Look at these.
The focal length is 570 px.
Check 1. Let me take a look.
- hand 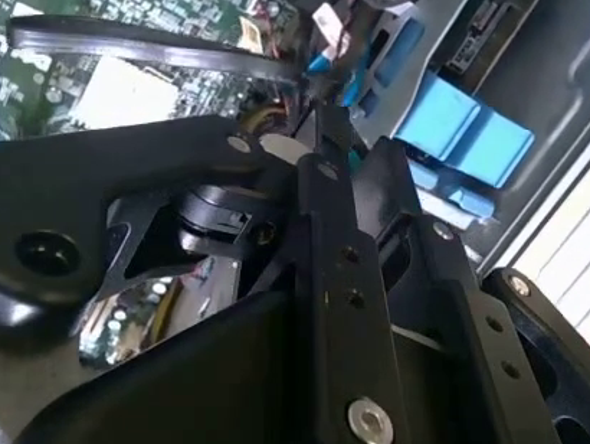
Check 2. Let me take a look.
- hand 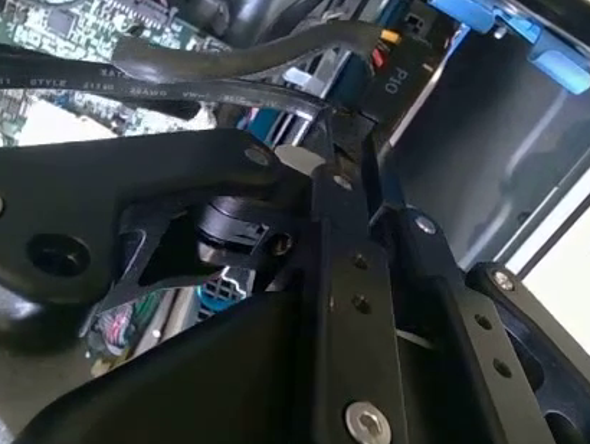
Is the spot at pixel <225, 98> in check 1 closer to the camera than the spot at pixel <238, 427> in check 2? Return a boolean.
false
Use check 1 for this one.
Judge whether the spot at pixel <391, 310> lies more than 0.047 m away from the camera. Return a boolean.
true
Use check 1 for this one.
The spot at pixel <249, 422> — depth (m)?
0.068
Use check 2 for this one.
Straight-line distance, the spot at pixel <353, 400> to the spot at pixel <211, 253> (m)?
0.047
